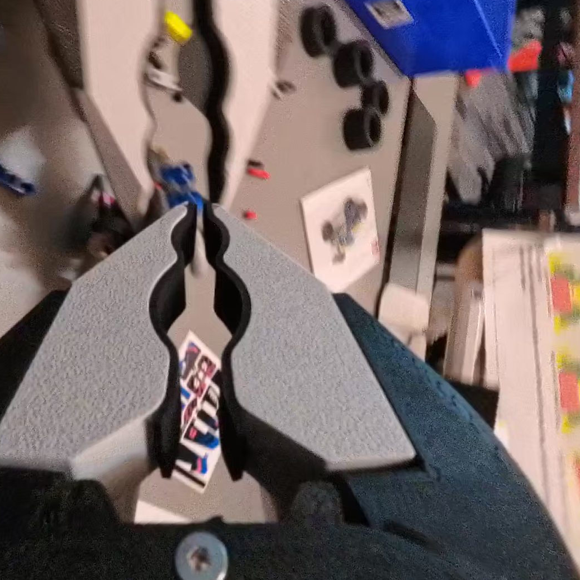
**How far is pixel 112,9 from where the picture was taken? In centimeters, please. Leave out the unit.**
12.5

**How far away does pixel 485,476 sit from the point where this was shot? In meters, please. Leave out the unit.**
0.071

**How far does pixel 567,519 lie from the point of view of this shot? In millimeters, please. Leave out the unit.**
449

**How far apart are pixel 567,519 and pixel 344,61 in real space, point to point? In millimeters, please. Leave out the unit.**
434

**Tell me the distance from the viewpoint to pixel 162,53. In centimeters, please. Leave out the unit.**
25.1

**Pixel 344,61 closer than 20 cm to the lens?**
No

